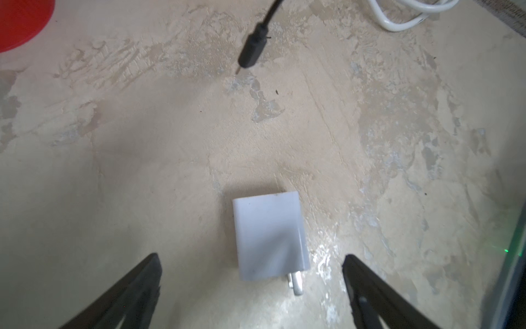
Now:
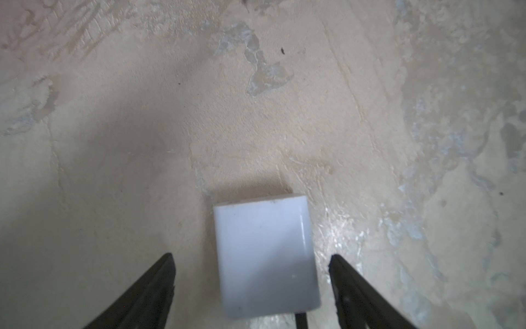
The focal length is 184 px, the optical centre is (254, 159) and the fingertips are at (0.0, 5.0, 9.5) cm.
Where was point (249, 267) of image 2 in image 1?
[260, 241]
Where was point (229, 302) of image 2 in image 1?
[246, 267]
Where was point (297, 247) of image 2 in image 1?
[294, 227]
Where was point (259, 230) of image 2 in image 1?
[267, 215]
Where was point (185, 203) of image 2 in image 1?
[204, 202]
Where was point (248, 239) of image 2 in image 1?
[259, 221]
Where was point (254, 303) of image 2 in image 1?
[265, 268]
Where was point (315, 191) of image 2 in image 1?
[302, 192]
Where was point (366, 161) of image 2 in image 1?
[337, 171]
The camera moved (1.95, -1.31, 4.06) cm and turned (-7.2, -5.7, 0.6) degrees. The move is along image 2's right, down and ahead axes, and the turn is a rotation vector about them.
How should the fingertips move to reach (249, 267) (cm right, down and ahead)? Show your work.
In image 1: (260, 241)
Lens distortion: small
Without the rotation = (260, 241) rotated by (7.2, 5.7, -0.6) degrees = (278, 215)
Disparity in y = 215 − 267 = -52 px
Pixels from centre = 215 − 159 = 56 px
Depth = (focal length × move down − pixels from centre × move ahead) / disparity = (184 × (-1.31) − 56 × 4.06) / (-52) = (-241.04 − 227.36) / (-52) = -468.4 / (-52) = 9.0 cm
Right of the camera ≈ -0.3 cm
Down from the camera ≈ 4.9 cm
Offset = (right, down, depth) − fingertips = (-0.3, 4.9, 9.0) − (0.0, 5.0, 9.5) = (-0.3, -0.1, -0.5) cm
Would the fingertips close on that exact spot? yes
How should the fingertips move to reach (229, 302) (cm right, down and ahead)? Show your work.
In image 1: (246, 267)
Lens distortion: small
Without the rotation = (246, 267) rotated by (7.2, 5.7, -0.6) degrees = (265, 238)
Disparity in y = 238 − 302 = -64 px
Pixels from centre = 238 − 159 = 79 px
Depth = (focal length × move down − pixels from centre × move ahead) / disparity = (184 × (-1.31) − 79 × 4.06) / (-64) = (-241.04 − 320.74) / (-64) = -561.78 / (-64) = 8.8 cm
Right of the camera ≈ -1.2 cm
Down from the camera ≈ 6.4 cm
Offset = (right, down, depth) − fingertips = (-1.2, 6.4, 8.8) − (0.0, 5.0, 9.5) = (-1.2, 1.4, -0.7) cm
Would the fingertips close on that exact spot? yes
